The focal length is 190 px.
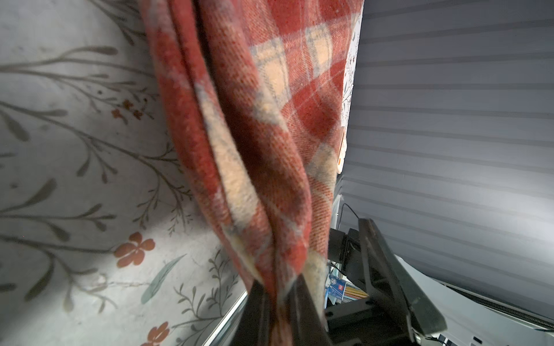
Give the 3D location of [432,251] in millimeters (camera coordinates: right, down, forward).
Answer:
(486, 230, 603)

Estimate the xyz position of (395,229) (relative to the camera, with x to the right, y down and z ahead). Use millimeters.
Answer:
(393, 174, 639)

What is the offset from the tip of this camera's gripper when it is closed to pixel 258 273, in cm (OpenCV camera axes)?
(-0.8, -1.0, -1.2)

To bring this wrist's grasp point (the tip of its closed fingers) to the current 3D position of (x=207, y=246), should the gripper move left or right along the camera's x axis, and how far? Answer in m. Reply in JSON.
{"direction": "left", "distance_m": 0.052}

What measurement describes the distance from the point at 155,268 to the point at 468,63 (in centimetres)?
69.3

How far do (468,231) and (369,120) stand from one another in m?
0.403

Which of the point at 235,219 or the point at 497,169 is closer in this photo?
the point at 235,219

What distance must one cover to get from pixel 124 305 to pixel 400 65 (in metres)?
0.676

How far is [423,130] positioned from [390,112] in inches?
3.80

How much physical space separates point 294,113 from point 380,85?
49.2 cm

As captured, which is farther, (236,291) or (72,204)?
(236,291)

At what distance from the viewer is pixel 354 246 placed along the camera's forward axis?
15.34 inches

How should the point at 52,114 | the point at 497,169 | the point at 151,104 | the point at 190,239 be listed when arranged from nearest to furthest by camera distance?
the point at 52,114
the point at 151,104
the point at 190,239
the point at 497,169

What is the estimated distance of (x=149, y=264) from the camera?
4.29 inches

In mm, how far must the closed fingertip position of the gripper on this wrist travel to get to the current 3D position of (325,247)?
39

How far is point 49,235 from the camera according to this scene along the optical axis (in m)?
0.072

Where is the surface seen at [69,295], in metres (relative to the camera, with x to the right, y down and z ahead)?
(-0.086, 0.048, 0.080)

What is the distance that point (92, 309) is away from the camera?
89 mm

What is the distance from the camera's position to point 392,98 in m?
0.547

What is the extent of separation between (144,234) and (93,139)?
0.050 metres

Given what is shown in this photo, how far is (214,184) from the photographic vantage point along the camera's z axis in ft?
0.264

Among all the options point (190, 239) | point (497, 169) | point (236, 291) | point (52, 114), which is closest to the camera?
point (52, 114)

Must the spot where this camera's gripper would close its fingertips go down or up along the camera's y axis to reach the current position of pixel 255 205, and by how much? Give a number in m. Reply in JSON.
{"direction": "up", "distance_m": 0.037}

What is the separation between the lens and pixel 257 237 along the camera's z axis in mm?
85

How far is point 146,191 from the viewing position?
0.330 ft

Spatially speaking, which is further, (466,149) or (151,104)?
(466,149)

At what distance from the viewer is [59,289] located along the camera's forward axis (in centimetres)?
7.8
